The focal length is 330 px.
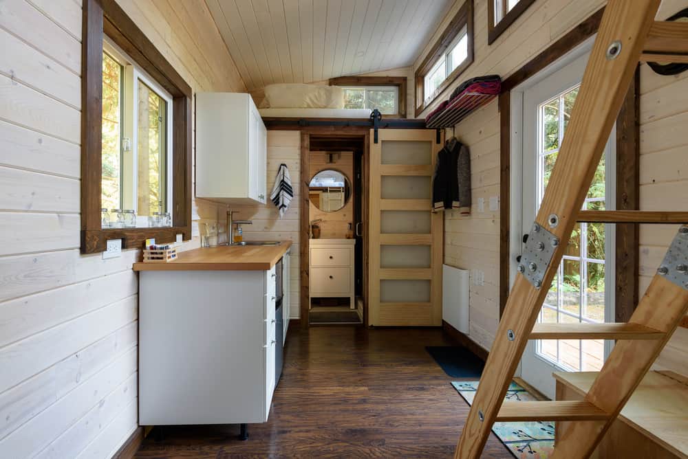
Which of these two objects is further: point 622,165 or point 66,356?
point 622,165

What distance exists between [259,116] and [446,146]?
175 centimetres

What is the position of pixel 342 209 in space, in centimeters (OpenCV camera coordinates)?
(-2, -28, 478)

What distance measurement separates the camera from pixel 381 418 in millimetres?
1850

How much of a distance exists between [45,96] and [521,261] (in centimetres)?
141

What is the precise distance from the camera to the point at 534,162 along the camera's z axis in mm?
2105

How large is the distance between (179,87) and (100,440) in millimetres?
1840

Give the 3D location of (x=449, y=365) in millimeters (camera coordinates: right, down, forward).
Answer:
(810, 1042, 2537)

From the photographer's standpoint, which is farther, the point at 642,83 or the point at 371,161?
the point at 371,161

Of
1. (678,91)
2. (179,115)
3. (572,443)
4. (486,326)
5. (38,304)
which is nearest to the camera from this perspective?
(572,443)

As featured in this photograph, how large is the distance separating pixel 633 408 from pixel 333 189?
4.06 m

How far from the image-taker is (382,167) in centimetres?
345

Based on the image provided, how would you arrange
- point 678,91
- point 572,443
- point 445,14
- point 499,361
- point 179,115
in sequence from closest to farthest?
1. point 499,361
2. point 572,443
3. point 678,91
4. point 179,115
5. point 445,14

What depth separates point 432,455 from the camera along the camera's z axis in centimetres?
156

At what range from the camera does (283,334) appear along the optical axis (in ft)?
8.47

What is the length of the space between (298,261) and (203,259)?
5.79ft

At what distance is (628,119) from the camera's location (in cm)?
140

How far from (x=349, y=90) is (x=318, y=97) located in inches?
39.5

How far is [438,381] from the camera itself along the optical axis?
7.48 ft

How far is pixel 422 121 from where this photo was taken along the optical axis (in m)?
3.42

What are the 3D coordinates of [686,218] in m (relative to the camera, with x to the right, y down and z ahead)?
(0.61, -0.02, 0.59)

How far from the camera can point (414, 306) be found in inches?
136

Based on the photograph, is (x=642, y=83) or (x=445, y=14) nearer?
(x=642, y=83)
